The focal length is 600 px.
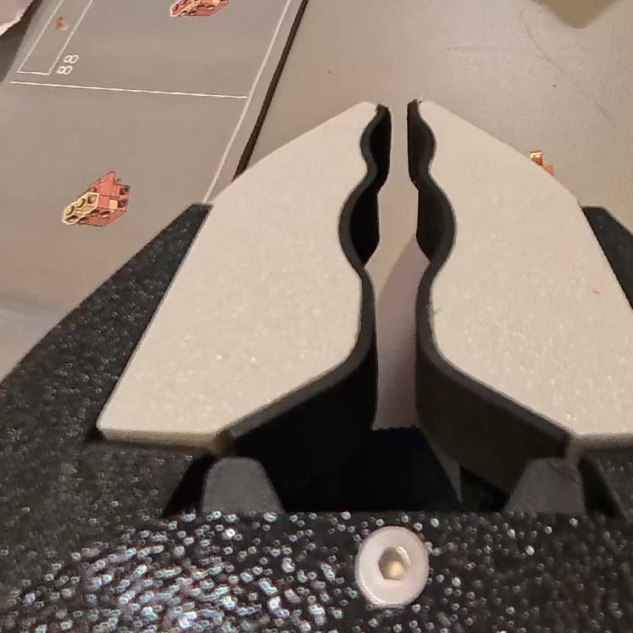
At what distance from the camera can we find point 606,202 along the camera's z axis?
0.156m

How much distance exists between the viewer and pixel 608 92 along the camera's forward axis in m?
0.162

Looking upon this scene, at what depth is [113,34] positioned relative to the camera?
0.794 ft

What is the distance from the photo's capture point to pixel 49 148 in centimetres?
23.3

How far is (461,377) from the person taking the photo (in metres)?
0.071

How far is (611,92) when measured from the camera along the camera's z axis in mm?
162
